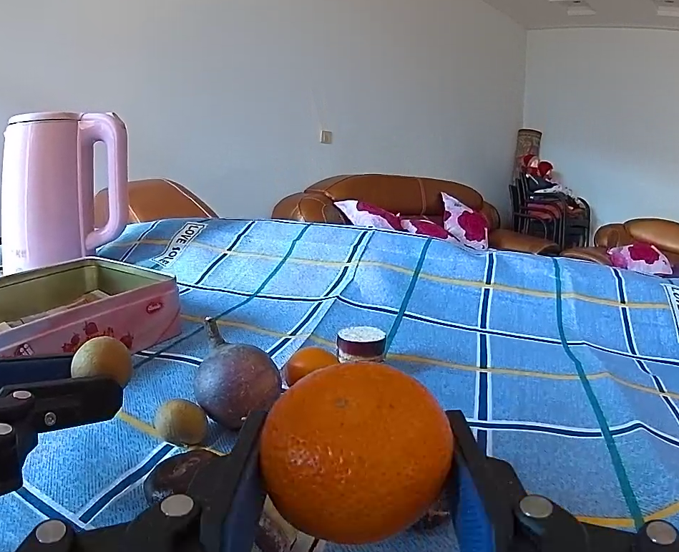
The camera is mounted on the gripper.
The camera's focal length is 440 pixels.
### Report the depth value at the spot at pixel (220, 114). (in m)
2.460 metres.

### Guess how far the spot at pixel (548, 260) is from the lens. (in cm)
46.6 centimetres.

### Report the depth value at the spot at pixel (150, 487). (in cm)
15.0 centimetres.

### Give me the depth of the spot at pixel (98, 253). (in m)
0.574 metres.

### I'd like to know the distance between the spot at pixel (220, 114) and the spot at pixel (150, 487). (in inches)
103.2 inches.

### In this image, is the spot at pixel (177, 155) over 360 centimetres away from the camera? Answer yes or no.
No.

